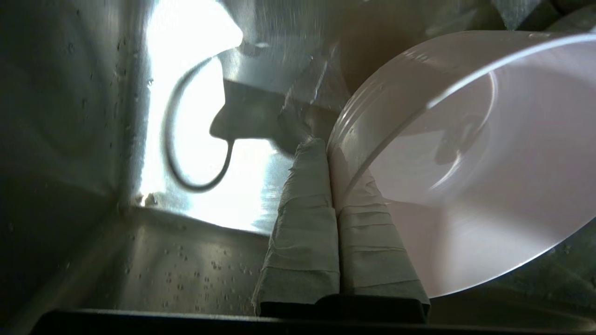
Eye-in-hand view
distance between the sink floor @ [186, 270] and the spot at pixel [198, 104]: 11.5 cm
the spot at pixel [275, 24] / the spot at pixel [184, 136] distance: 9.7 cm
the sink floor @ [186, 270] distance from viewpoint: 21.0 cm
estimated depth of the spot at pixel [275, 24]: 17.3 cm
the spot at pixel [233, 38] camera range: 17.6 cm
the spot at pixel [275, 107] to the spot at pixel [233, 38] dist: 4.9 cm
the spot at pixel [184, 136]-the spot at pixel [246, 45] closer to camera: The spot at pixel [246, 45]
